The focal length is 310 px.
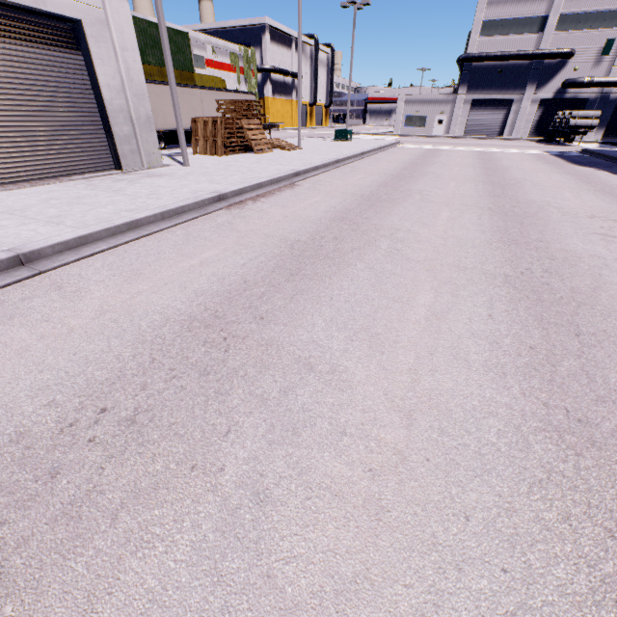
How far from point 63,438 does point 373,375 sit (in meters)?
2.63

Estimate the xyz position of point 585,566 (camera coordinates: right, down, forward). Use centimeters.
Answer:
(157, 146, 175)

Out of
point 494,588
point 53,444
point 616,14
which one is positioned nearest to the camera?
point 494,588

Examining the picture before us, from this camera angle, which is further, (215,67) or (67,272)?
(215,67)

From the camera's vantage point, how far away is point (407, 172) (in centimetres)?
1471

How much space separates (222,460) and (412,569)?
136 cm

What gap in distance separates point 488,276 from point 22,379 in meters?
6.09

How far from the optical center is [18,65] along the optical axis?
30.2 feet

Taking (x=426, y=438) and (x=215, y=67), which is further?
(x=215, y=67)

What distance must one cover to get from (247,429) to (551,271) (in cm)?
556

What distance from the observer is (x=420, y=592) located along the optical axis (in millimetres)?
1639

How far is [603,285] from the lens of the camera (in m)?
4.76

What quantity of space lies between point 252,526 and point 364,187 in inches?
443

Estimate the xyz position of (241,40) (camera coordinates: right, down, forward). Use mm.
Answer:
(-11776, -47018, 54219)

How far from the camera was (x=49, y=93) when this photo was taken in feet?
32.9

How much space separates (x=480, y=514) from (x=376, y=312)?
239 cm

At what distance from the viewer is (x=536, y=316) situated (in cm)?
398

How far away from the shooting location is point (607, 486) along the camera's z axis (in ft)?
7.00

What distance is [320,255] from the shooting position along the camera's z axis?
18.4 feet

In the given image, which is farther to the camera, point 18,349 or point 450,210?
point 450,210

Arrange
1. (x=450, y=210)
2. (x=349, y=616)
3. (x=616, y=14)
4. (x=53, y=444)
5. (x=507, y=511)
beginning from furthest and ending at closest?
1. (x=616, y=14)
2. (x=450, y=210)
3. (x=53, y=444)
4. (x=507, y=511)
5. (x=349, y=616)

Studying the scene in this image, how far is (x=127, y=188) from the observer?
30.0 feet

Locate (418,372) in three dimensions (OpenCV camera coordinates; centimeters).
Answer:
(110, 64, 306)
